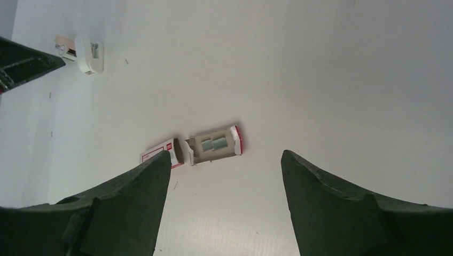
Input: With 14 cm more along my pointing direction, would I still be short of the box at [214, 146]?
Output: no
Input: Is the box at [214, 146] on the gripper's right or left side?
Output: That's left.
